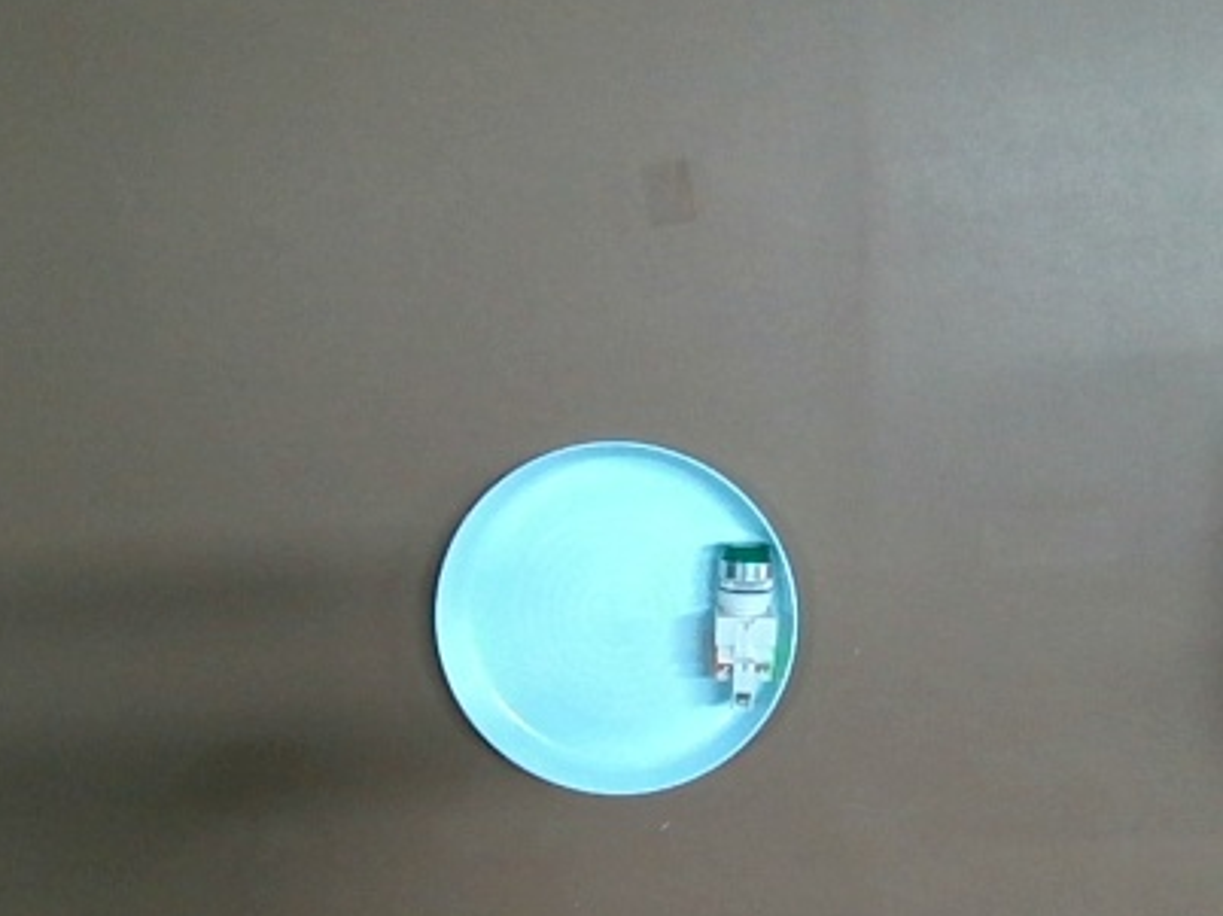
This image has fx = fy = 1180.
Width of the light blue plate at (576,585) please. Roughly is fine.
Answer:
Probably around 186 millimeters.
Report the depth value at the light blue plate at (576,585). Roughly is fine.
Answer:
612 millimeters from the camera.
